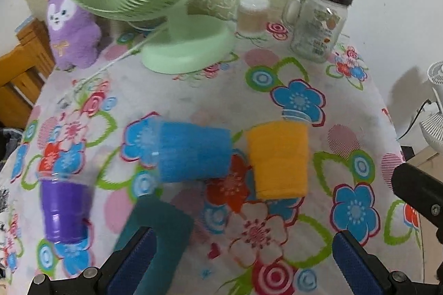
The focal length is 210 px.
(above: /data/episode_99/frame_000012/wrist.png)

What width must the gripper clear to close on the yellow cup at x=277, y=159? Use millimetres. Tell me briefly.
About 61 mm, judging by the image.
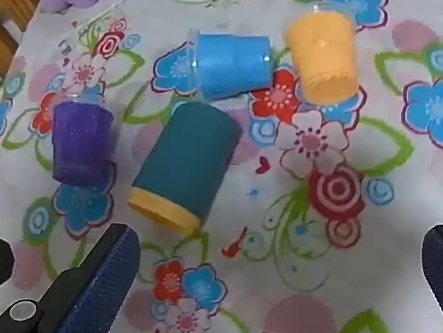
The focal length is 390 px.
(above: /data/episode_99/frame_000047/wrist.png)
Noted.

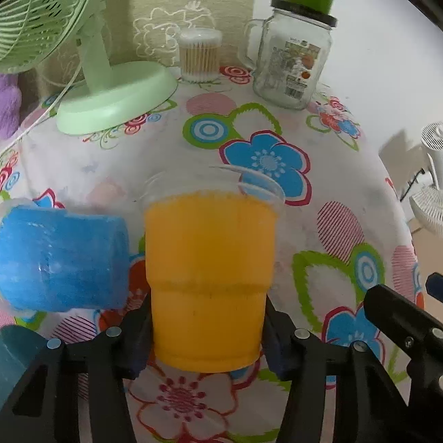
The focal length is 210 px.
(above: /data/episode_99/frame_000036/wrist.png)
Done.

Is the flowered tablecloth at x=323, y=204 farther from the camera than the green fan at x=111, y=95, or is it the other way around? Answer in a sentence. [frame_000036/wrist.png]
My answer is the green fan.
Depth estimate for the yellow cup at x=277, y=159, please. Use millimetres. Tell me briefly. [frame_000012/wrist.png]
About 197 mm.
